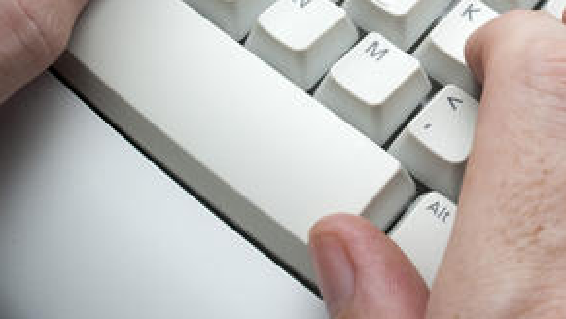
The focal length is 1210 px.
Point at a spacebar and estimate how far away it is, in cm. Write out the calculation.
Pixel: (226, 121)
Edge pixels: (82, 16), (386, 226)
Span in pixels = sqrt((386 - 82)**2 + (226 - 16)**2) = 369 px
Physical span ~ 6.5 cm
Distance from the camera = focal length * physical span / span in pixels = 1210 * 6.5 / 369 = 21.3 cm
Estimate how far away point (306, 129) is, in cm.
21.2
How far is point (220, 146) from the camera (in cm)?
21.2
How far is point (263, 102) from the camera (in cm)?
21.5
